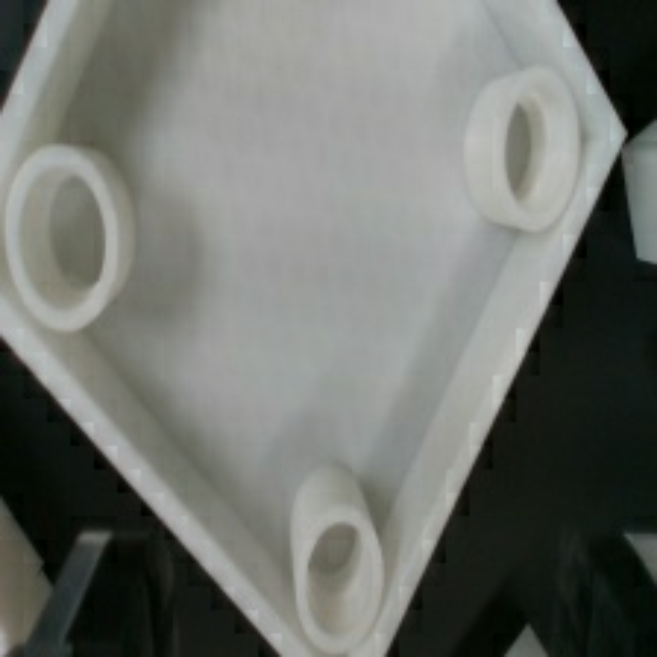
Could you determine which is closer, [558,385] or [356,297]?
[356,297]

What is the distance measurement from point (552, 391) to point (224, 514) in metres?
0.15

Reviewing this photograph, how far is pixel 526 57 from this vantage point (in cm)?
18.0

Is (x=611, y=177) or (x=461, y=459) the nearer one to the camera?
(x=461, y=459)

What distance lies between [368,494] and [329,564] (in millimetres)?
24

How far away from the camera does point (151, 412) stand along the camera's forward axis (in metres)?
0.18

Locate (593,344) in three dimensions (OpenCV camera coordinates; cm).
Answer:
(11.9, 0.5, 21.3)

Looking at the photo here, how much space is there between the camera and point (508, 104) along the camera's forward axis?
0.537 feet

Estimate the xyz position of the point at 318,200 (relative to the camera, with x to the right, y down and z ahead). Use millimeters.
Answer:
(-6, -27, 182)

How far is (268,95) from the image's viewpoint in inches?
6.90

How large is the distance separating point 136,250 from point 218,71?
0.05 metres

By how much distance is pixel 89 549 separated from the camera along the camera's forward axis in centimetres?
7.5

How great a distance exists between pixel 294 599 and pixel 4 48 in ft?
0.52

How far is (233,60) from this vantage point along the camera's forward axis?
6.77 inches

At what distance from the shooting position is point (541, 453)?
214 millimetres

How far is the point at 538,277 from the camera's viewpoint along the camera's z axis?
175 millimetres

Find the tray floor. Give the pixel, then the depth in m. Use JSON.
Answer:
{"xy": [280, 280], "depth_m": 0.183}

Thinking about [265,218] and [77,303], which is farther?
[265,218]
